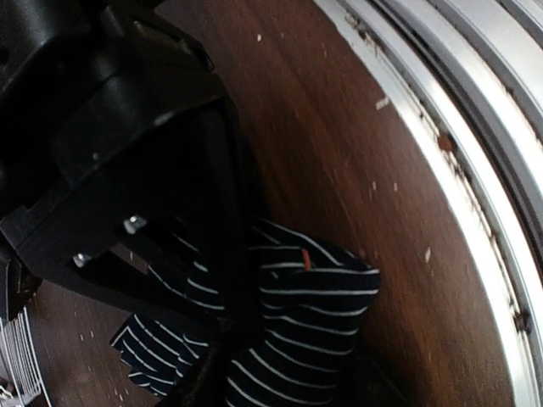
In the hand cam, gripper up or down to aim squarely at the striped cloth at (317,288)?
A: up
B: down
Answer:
A
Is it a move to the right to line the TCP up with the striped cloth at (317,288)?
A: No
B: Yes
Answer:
B
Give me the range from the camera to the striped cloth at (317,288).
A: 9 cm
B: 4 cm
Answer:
A
